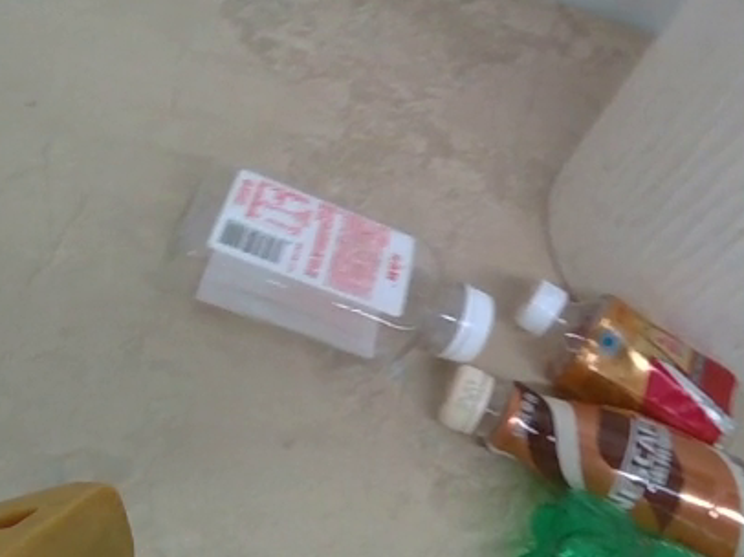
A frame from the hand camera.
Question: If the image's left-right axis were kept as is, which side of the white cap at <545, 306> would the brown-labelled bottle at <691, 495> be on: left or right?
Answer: Right.

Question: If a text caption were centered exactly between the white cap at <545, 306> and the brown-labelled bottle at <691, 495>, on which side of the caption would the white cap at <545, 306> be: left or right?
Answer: Left.

